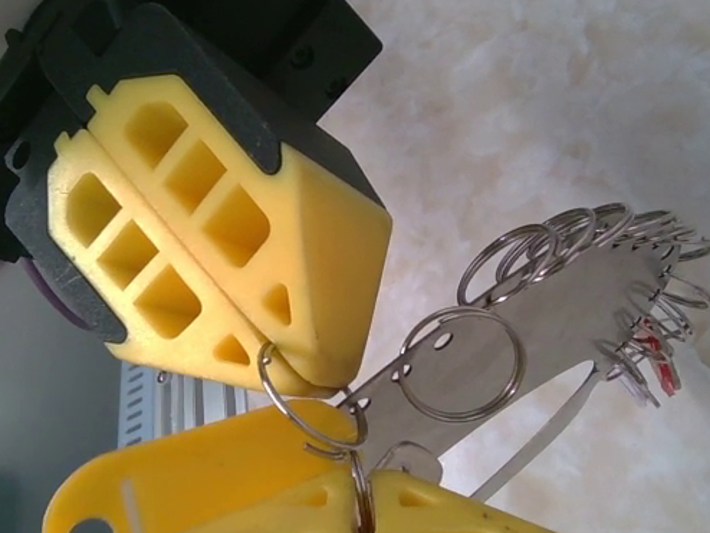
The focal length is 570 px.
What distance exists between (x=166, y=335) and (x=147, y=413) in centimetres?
37.6

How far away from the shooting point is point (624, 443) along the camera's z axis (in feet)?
0.851

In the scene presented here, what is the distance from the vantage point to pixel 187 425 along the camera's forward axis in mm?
411

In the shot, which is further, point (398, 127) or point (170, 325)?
point (398, 127)

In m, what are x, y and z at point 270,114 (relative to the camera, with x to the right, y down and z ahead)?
(-0.015, -0.027, 0.100)

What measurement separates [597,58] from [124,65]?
33.8cm

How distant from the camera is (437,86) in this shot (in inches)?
16.70

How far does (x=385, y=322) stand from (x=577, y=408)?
129mm

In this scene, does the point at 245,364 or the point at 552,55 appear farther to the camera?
the point at 552,55

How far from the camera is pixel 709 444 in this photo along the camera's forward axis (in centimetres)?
24.1

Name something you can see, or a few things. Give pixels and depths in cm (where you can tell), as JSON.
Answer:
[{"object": "orange-yellow key", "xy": [177, 487], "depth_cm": 8.5}, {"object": "red key", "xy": [650, 354]}, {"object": "small ring", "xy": [314, 401]}, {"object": "keyring plate", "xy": [579, 322]}]

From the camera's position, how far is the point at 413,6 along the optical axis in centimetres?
48.1

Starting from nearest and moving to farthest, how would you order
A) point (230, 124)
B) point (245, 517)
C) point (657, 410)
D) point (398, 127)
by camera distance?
1. point (245, 517)
2. point (230, 124)
3. point (657, 410)
4. point (398, 127)

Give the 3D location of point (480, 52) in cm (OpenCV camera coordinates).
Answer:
(9.2, -15.7, 41.6)

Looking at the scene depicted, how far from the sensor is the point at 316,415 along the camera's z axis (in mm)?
99

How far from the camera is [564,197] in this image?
0.331 m

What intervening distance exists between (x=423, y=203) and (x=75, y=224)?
0.297 m

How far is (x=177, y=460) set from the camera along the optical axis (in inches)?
3.36
